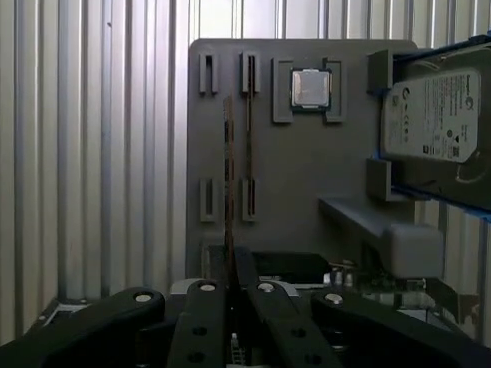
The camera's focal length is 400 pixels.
<question>Measured from the camera's view, what's the offset of the grey holder at (279, 191) from the processor at (310, 88) in left/right, up/down and forward/back?
1. 2.4 cm to the left, 9.1 cm down, 1.5 cm forward 2. 2.4 cm to the left, 9.1 cm up, 1.5 cm forward 3. 2.4 cm to the right, 9.1 cm down, 1.5 cm forward 4. 2.4 cm to the right, 9.1 cm up, 1.5 cm forward</question>
<answer>1.</answer>
<question>Is the processor narrow enough to go between the gripper's fingers at their full opening of 6 cm?
1. No 2. Yes</question>
<answer>2.</answer>
